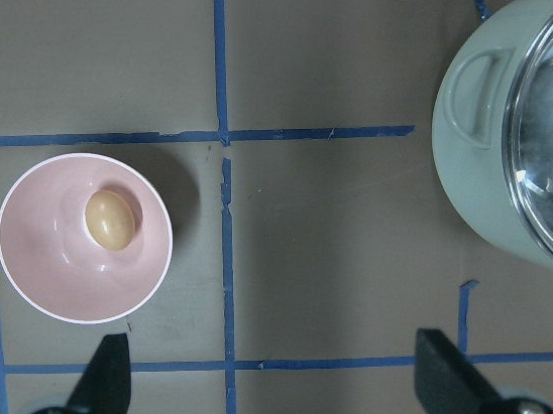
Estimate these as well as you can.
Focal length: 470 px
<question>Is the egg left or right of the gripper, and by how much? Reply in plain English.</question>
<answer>Roughly 12.7 cm to the left.</answer>
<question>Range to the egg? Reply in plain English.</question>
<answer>Close to 42.6 cm.</answer>
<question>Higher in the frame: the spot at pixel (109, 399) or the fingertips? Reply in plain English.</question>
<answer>In the frame, the fingertips appear higher than the spot at pixel (109, 399).</answer>
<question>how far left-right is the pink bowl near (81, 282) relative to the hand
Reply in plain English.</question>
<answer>About 15.8 cm to the left.</answer>
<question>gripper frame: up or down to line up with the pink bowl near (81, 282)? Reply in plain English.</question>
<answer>It's down in the gripper's frame.</answer>
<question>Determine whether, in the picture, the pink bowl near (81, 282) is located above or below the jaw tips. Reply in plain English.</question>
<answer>The pink bowl near (81, 282) appears above the jaw tips in the picture.</answer>
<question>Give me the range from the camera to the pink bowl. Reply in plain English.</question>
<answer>The camera is 44.8 cm from the pink bowl.</answer>
